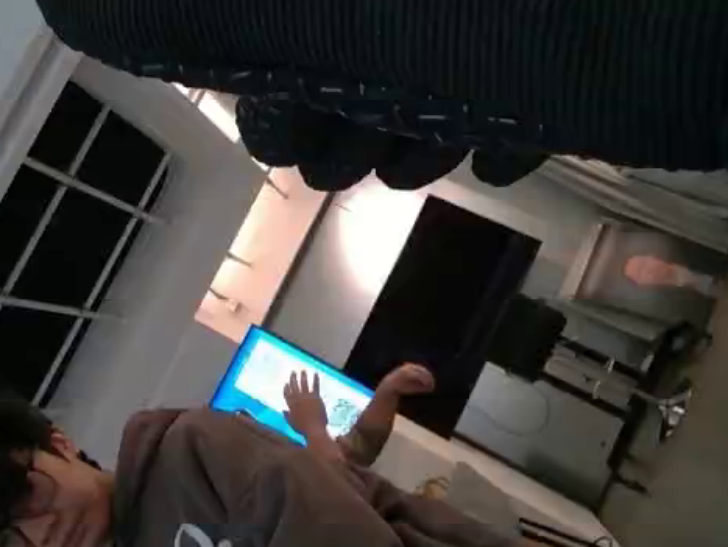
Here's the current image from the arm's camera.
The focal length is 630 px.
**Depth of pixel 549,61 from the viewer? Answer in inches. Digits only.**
2.7

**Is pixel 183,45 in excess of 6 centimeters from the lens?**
yes

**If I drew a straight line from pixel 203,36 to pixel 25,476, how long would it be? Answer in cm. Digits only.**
73.3

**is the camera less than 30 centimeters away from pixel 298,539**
no

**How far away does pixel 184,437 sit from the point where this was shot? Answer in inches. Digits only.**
29.3

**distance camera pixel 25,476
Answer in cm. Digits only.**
67.8

